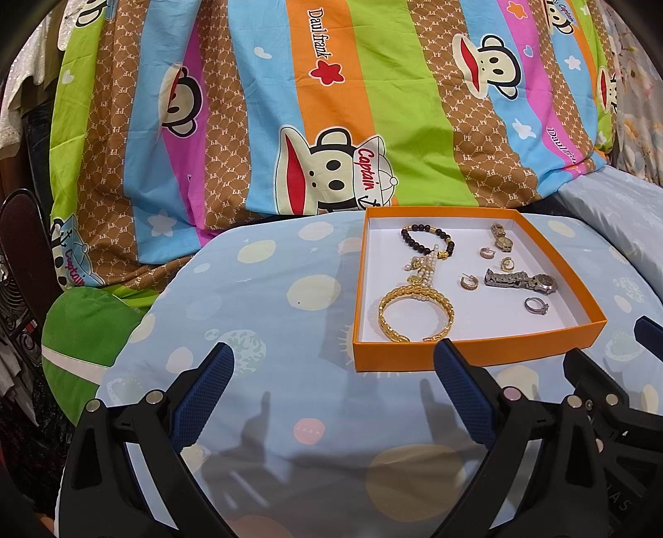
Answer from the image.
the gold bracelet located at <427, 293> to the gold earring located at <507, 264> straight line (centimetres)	11.2
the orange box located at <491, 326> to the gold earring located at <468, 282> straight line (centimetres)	5.6
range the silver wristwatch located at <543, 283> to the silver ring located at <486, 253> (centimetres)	7.8
